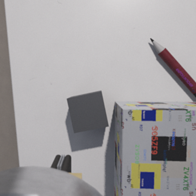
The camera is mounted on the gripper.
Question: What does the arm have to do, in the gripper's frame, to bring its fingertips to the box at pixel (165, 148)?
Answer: 9.5cm right, then 0.9cm up, then 2.2cm forward

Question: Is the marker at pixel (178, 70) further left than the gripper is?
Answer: Nope

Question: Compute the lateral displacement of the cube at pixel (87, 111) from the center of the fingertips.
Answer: 2.0cm right

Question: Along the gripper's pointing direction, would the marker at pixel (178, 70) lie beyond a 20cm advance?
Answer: Nope

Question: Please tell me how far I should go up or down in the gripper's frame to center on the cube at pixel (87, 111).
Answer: 3.6cm up

